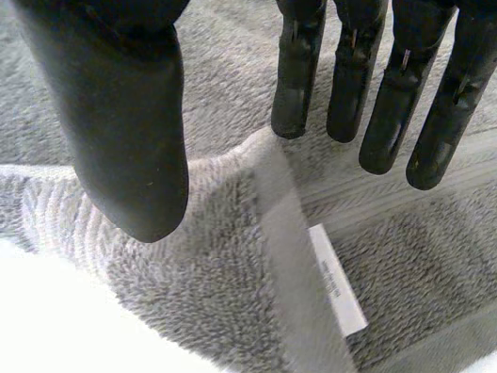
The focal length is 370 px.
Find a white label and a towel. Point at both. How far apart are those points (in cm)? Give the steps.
White label: at (338, 280), depth ≈ 15.5 cm
Towel: at (471, 232), depth ≈ 17.7 cm
Difference in the image plane ≈ 6.9 cm
Depth difference = 17.7 − 15.5 = 2.2 cm
Total distance = √(difference in the image plane² + depth difference²) = √(6.9² + 2.2²) = 7.2 cm
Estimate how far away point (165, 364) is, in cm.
13.5
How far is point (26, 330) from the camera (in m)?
0.135
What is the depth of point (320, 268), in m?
0.157
